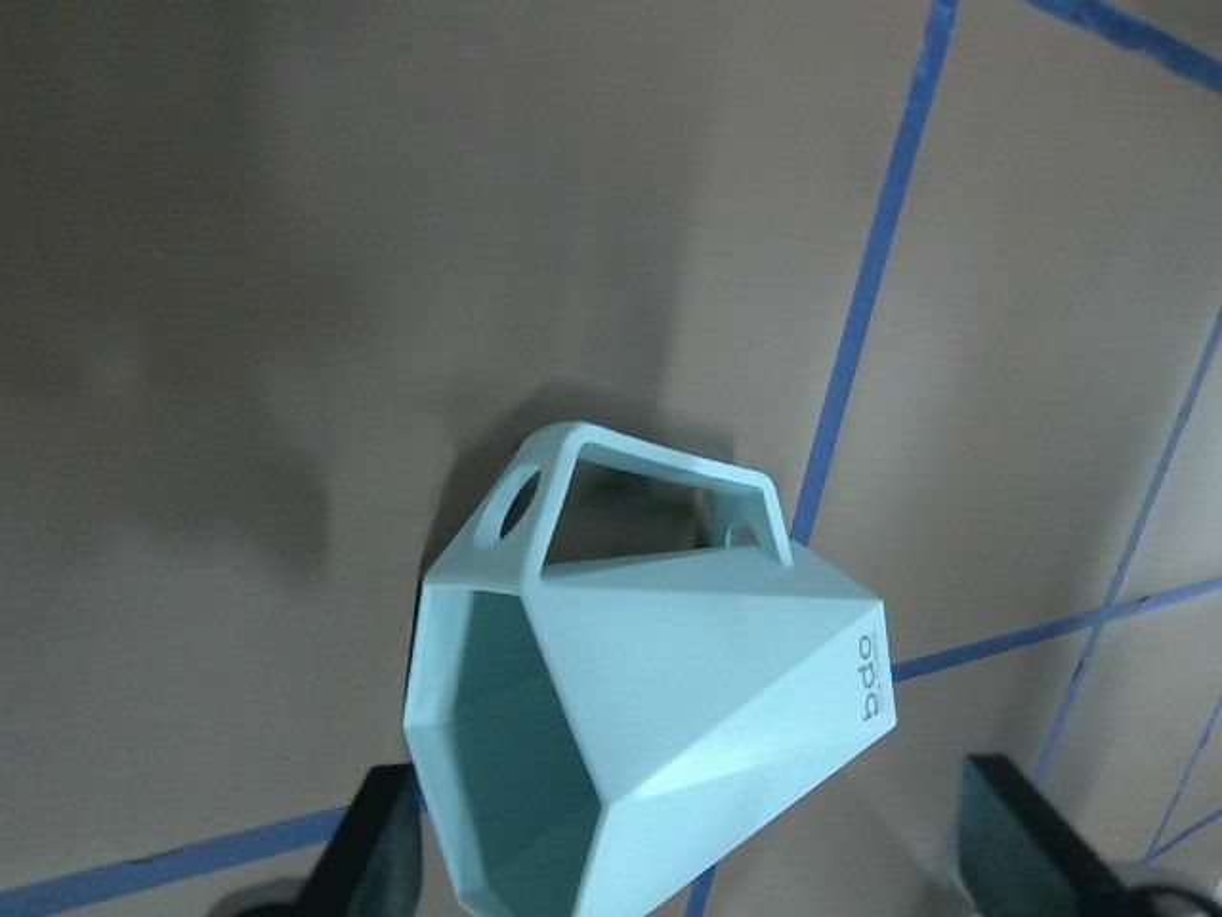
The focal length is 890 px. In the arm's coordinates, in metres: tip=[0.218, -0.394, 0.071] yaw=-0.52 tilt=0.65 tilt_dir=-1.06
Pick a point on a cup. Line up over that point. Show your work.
Cup: at (650, 726)
Going straight down, the gripper lands at: (659, 753)
Error right in the picture ≈ 0.001 m
Error up in the picture ≈ 0.002 m
Picture right, in the arm's axes = (cos(yaw), sin(yaw)) = (cos(-0.52), sin(-0.52)) = (0.868, -0.497)
Picture up, in the arm's axes = (-sin(yaw), cos(yaw)) = (0.497, 0.868)
Move = error right × picture right + error up × picture up = 0.001 × (0.868, -0.497) + 0.002 × (0.497, 0.868) = (0.002, 0.001) m
New position = tip + move = (0.218, -0.394) + (0.002, 0.001) = (0.220, -0.393) m
Length of the move = √(0.002² + 0.001²) = 0.002 m
Lined up to begin with (within 0.02 m)? 0.002 < 0.02, so yes
